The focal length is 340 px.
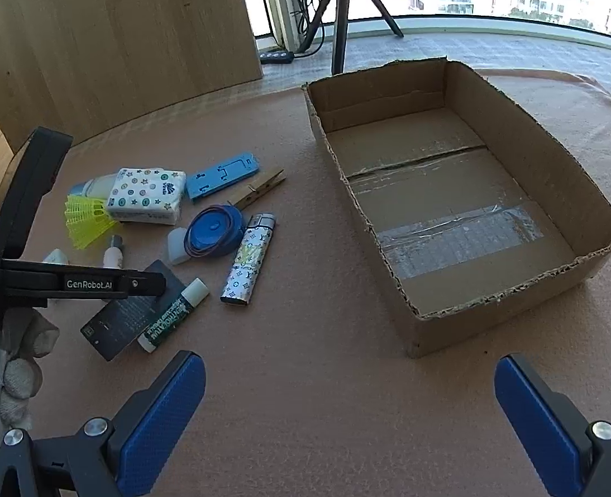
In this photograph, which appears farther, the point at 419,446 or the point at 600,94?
the point at 600,94

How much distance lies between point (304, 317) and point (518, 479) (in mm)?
178

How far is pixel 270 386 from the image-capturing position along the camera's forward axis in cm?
21.1

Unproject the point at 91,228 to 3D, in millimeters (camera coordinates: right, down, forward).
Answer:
(-225, -22, 311)

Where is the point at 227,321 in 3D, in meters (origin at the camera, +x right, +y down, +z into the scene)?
(-0.058, 0.053, 0.246)

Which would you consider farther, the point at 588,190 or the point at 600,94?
the point at 600,94

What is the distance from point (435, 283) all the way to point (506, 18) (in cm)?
63.8

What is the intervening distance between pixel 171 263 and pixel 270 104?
24.3 cm

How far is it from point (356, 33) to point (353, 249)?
1.505 ft

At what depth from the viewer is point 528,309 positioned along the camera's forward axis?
200 millimetres

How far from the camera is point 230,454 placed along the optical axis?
188 millimetres

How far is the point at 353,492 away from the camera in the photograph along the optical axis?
0.529ft

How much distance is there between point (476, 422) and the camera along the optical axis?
169 mm

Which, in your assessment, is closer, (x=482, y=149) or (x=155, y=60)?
(x=482, y=149)

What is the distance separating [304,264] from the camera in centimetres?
26.1

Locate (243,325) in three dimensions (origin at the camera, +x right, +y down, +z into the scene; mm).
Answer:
(-45, 54, 241)

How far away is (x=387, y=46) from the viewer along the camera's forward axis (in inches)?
19.10

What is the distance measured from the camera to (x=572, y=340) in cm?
17.8

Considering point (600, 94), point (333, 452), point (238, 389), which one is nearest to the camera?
point (333, 452)

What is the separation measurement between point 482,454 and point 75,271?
25.7 centimetres

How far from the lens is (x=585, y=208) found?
0.189 meters

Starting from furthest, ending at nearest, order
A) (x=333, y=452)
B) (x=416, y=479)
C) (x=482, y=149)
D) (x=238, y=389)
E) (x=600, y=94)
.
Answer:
(x=600, y=94) > (x=482, y=149) > (x=238, y=389) > (x=333, y=452) > (x=416, y=479)

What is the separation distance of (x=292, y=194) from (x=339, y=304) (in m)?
0.118
